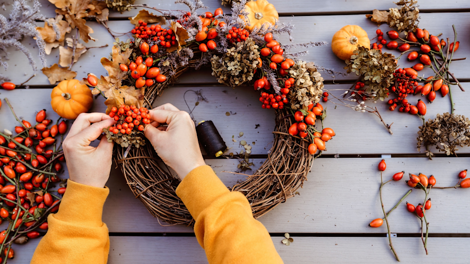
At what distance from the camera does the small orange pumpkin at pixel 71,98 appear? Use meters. 0.578 meters
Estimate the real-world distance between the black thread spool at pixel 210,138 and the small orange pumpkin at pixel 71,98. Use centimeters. 26.5 centimeters
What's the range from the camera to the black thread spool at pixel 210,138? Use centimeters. 56.8 centimeters
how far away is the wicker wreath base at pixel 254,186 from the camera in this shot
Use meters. 0.539 meters
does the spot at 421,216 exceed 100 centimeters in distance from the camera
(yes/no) no
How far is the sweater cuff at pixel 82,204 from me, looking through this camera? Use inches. 20.4 inches
